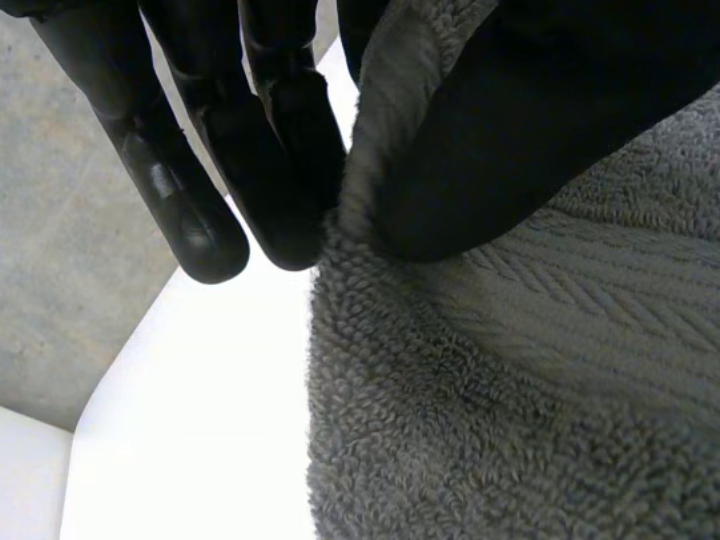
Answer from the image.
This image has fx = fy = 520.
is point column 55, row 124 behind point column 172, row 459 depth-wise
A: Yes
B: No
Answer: A: Yes
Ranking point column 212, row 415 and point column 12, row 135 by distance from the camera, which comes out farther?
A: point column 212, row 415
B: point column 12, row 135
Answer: B: point column 12, row 135
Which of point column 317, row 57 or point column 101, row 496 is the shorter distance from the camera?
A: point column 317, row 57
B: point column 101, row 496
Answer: B: point column 101, row 496
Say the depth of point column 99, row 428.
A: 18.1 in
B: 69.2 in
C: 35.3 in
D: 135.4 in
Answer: A: 18.1 in
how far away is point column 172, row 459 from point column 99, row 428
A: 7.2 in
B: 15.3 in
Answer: A: 7.2 in
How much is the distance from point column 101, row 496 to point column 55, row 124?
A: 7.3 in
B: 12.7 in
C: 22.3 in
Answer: B: 12.7 in
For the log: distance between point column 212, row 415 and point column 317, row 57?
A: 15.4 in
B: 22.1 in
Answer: A: 15.4 in
